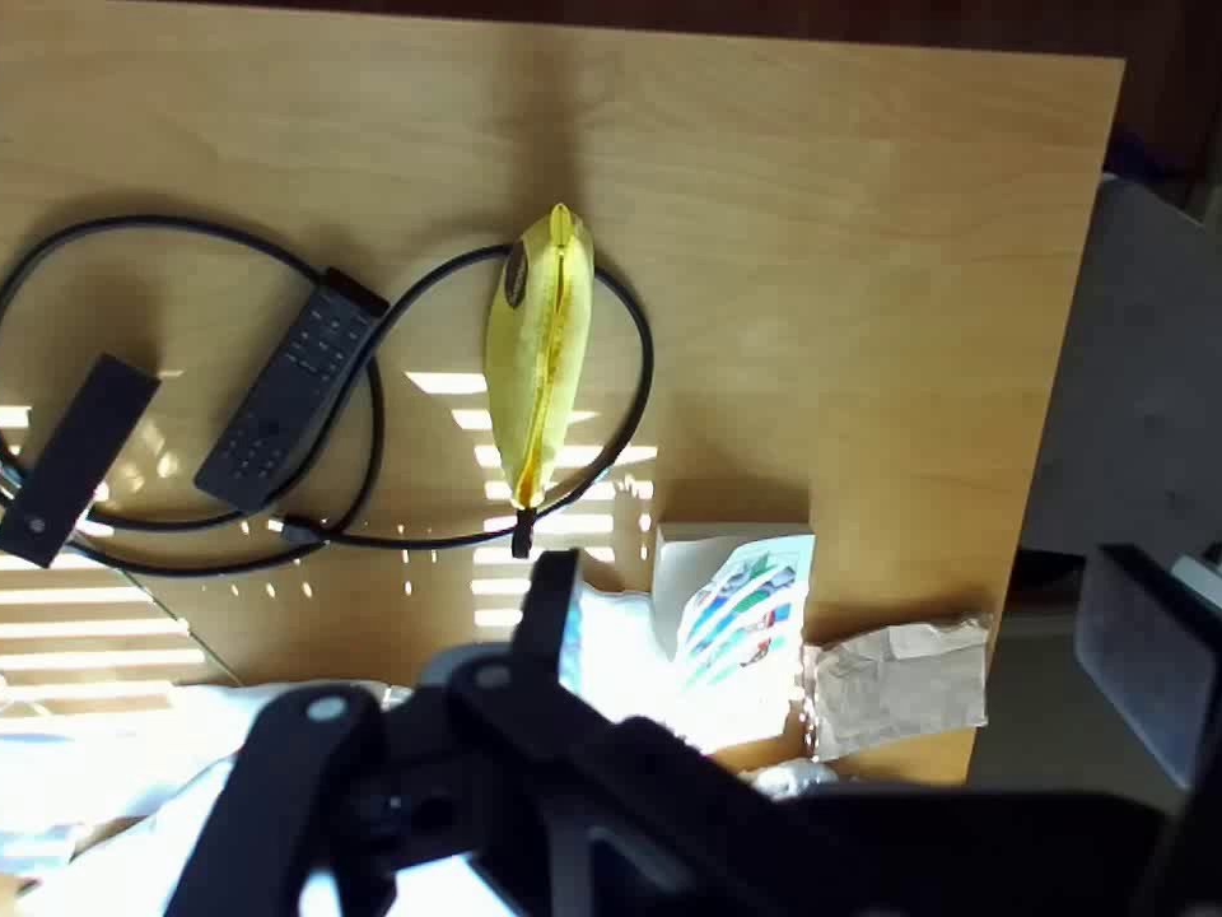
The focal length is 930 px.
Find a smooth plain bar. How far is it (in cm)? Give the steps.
Pixel: (75, 461)
Endpoints: (18, 555), (129, 365)
Span in pixels = sqrt((129 - 18)^2 + (555 - 365)^2) = 220 px
Physical span: about 14.1 cm
Depth = focal length * physical span / span in pixels = 930 * 14.1 / 220 = 59.6 cm
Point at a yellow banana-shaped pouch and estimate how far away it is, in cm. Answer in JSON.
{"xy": [541, 357], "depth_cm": 60.3}
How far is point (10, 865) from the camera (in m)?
0.741
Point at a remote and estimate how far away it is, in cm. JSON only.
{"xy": [285, 396], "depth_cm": 62.5}
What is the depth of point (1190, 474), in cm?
116.7
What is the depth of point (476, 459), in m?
0.693
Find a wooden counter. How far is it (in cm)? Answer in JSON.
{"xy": [861, 228], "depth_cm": 67.4}
